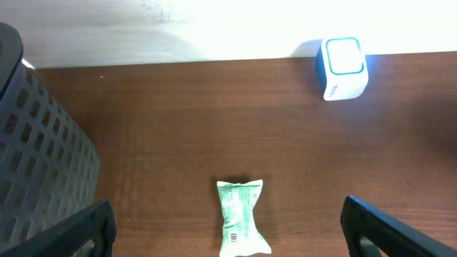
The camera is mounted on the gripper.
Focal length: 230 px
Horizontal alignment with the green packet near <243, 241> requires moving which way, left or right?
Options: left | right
right
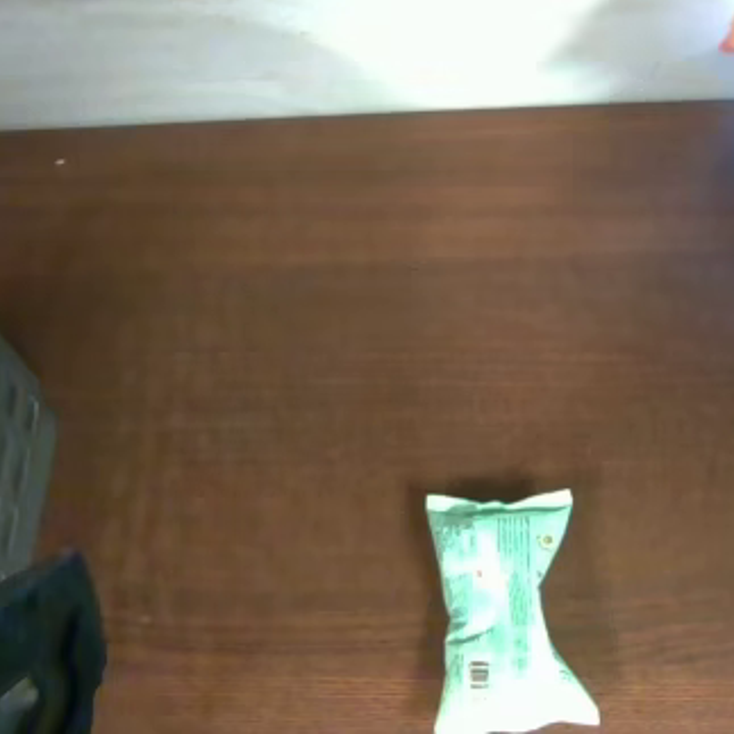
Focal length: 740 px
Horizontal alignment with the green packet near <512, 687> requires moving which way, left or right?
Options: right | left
right
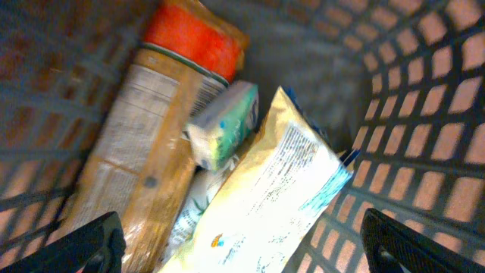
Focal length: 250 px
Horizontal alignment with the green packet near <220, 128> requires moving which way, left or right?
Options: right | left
left
